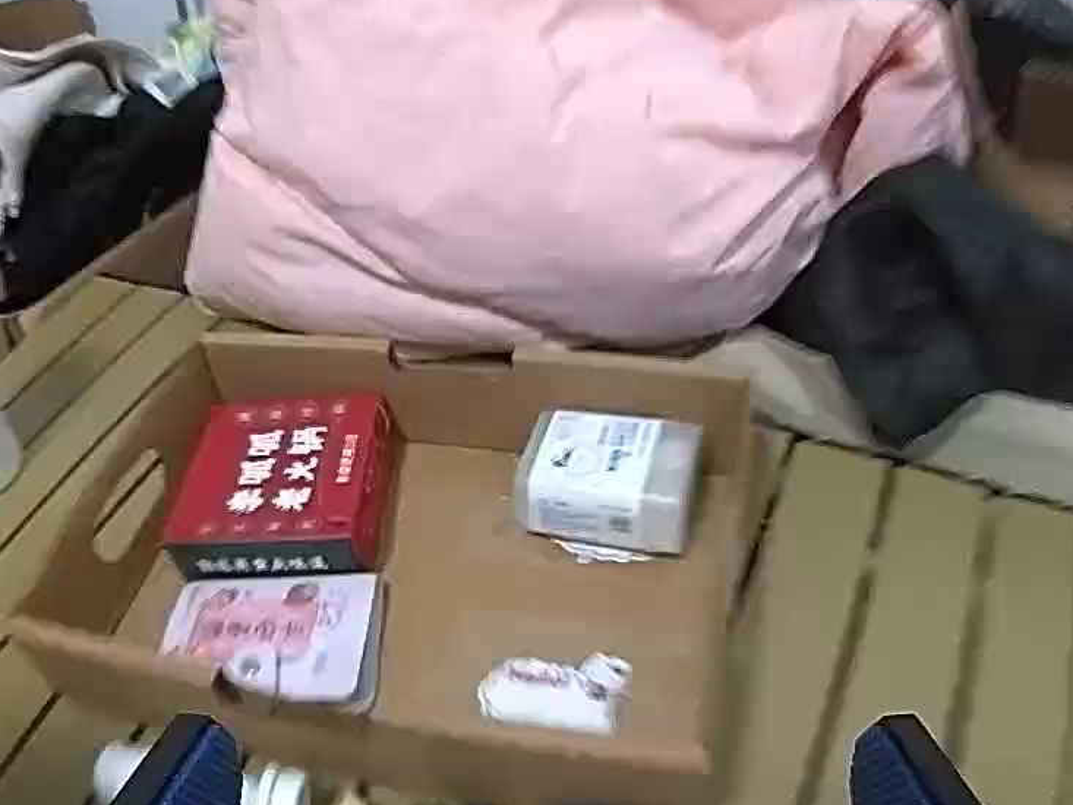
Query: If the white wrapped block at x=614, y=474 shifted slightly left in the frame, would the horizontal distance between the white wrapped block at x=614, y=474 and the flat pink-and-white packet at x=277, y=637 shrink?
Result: yes
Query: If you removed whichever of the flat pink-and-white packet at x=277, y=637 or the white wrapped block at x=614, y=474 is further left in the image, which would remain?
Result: the white wrapped block
